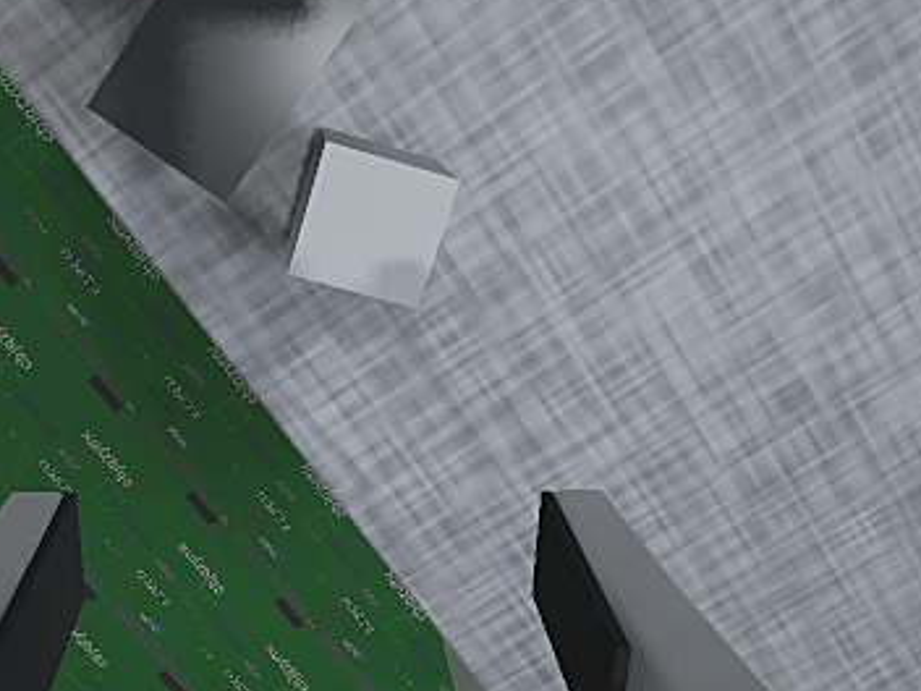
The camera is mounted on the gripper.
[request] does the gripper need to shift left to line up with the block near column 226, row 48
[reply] Yes.
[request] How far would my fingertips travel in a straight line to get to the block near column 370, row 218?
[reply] About 17.8 cm.
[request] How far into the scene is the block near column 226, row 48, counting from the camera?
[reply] About 27.3 cm.
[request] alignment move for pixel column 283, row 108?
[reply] Left 0.8 cm and up 5.0 cm.
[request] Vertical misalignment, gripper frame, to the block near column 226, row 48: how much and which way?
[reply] Up 6.8 cm.
